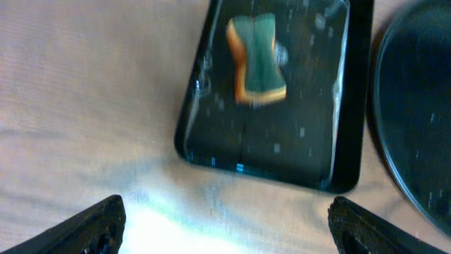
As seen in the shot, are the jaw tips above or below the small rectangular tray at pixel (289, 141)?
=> below
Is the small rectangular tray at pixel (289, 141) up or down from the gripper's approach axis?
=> down
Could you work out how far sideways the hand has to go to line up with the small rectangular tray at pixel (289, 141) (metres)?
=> 0.071 m to the right
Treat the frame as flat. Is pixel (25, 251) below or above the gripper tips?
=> below
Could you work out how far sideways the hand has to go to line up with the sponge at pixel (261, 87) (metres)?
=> 0.036 m to the right
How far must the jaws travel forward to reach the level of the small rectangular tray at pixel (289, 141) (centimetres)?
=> ~15.6 cm
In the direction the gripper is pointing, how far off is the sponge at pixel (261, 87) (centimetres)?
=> ~16.4 cm
